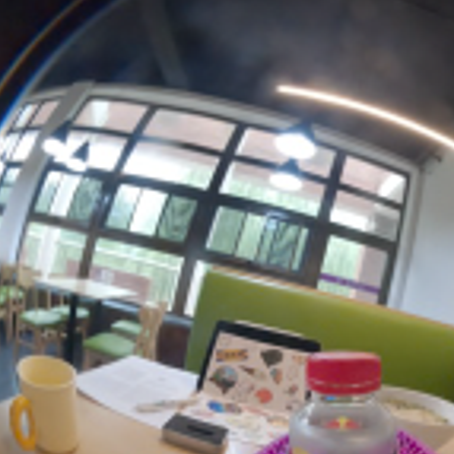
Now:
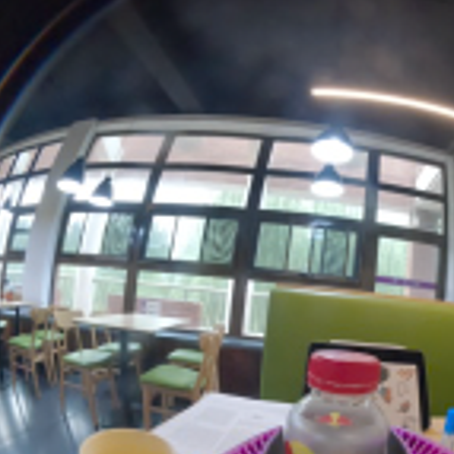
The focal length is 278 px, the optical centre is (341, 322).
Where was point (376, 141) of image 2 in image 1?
[345, 142]
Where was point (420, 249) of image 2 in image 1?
[371, 253]
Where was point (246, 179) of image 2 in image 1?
[213, 161]
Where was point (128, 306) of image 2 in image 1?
[83, 272]
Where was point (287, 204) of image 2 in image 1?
[251, 192]
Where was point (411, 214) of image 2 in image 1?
[369, 218]
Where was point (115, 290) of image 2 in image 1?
[75, 255]
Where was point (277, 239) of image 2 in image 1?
[233, 225]
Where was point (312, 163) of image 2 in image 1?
[277, 155]
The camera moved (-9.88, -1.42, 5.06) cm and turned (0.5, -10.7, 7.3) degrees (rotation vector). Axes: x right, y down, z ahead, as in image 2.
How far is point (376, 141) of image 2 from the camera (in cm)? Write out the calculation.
Same point in image 1: (345, 142)
Lens distortion: too large to triangulate
Depth ≈ 261.9 cm
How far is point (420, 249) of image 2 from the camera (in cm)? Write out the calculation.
Same point in image 1: (371, 253)
Lens distortion: small
Corrected for the turn = (371, 253) rotated by (-0.5, 10.7, -7.3) degrees = (416, 246)
Parallax in x = 416 − 420 = -4 px, too small to triangulate
Depth ≈ 286.5 cm
